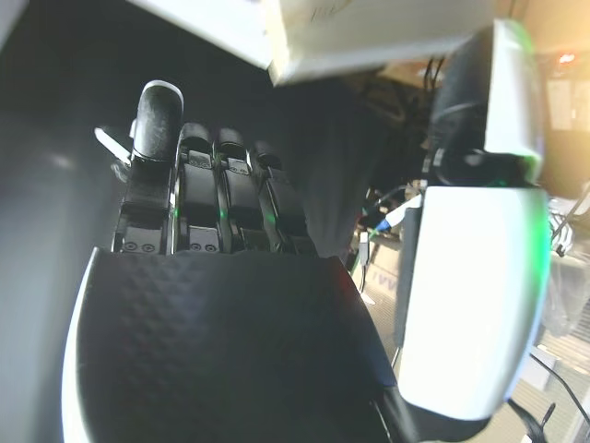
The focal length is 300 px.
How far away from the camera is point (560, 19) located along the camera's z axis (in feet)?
1.43

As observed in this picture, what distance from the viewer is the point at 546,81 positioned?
47.7cm

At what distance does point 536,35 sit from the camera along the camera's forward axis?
0.46 meters
